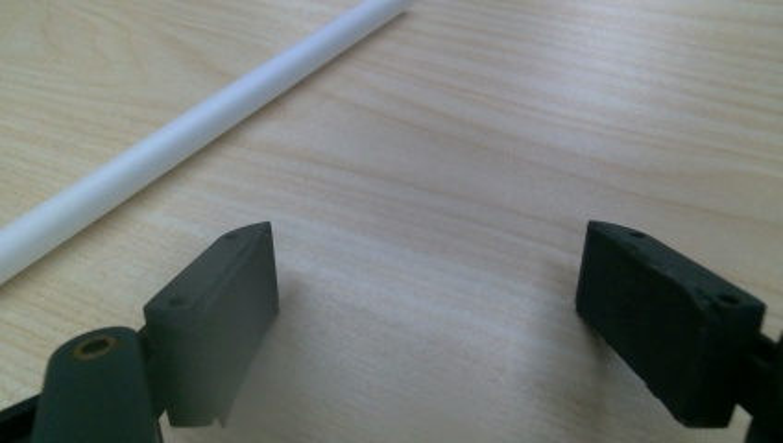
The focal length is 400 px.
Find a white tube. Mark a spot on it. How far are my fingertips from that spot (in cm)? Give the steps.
Where the fingertips would meet: at (422, 244), depth ≈ 11.2 cm
White tube: at (185, 133), depth ≈ 12.6 cm
Forward = object depth - fingertip depth = 12.6 - 11.2 = 1.4 cm
Right of the fingertips ≈ -7.3 cm
Down from the fingertips ≈ -3.4 cm
Total distance = √(forward² + right² + down²) = √(1.4² + (-7.3)² + (-3.4)²) = 8.2 cm
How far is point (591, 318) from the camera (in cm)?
9.6
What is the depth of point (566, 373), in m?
0.097
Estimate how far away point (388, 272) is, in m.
0.110
